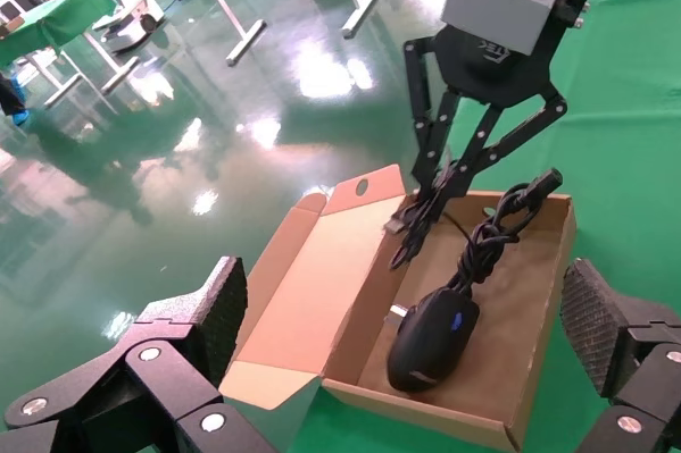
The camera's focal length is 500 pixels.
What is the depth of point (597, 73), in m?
0.632
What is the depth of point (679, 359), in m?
0.106
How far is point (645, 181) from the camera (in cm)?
50.4
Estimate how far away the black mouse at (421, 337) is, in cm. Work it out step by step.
Physical span ≈ 6.1 cm
Edges: (399, 326), (459, 356)
Span in the image = √((459 - 399)² + (356 - 326)²) = 67 px
Depth = focal length × physical span / span in the image = 500 × 6.1 / 67 = 45.5 cm
